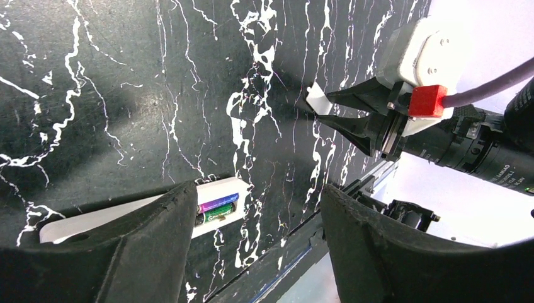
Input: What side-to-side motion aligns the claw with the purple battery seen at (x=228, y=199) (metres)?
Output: Left: 0.03 meters
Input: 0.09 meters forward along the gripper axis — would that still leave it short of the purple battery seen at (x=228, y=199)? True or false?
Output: False
